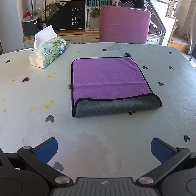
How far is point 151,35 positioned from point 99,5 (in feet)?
3.507

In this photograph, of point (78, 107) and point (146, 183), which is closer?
point (146, 183)

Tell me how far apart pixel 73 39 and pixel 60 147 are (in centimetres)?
209.0

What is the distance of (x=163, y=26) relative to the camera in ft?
6.862

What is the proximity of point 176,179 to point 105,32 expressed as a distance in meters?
2.031

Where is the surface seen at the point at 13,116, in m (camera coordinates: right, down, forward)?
(-0.277, 0.057, 0.398)

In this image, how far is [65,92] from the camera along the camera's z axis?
0.485 meters

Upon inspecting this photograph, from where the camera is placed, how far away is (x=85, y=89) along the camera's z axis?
0.492 meters

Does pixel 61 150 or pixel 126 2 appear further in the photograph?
pixel 126 2

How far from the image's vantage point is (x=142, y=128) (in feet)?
1.317

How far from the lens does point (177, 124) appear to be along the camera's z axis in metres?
0.416

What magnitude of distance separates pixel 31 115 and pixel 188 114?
1.804 feet

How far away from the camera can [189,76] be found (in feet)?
2.029

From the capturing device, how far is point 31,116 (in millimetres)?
406

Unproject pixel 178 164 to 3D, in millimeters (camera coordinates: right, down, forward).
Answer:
(48, 39, 68)

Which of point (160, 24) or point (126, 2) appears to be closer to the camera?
point (126, 2)

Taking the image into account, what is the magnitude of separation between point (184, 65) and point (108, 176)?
0.717 m

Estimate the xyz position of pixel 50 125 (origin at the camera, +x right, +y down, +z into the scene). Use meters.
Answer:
(-0.140, 0.079, 0.390)

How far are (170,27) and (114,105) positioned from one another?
97.62 inches

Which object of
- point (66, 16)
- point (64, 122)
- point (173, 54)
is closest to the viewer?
point (64, 122)

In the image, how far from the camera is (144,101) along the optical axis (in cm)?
45.5

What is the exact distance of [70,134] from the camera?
0.375 metres

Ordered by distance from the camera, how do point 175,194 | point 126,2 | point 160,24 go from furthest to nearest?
1. point 160,24
2. point 126,2
3. point 175,194
